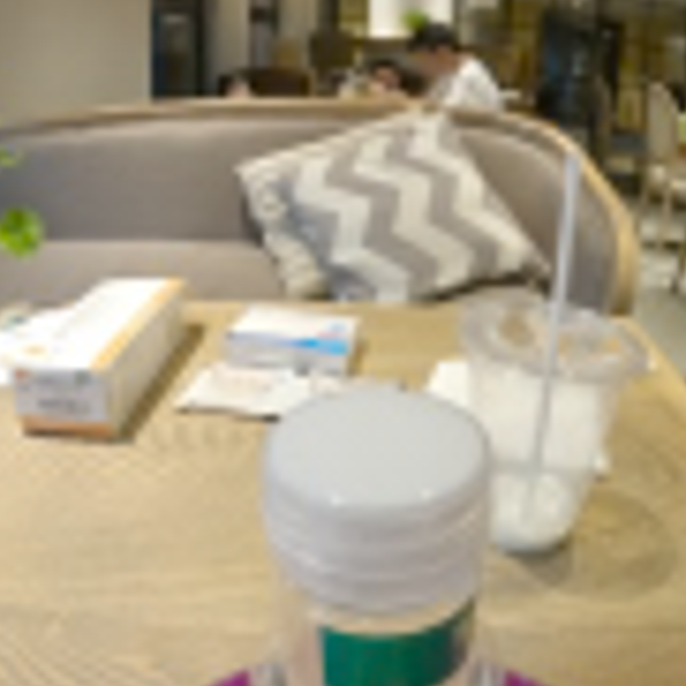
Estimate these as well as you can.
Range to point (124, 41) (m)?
3.023 metres

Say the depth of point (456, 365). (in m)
0.497 metres

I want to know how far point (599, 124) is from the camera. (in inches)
215.7 inches

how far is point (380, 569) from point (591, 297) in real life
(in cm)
106.8 centimetres

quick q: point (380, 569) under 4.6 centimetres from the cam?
No

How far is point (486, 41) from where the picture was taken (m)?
5.597 metres

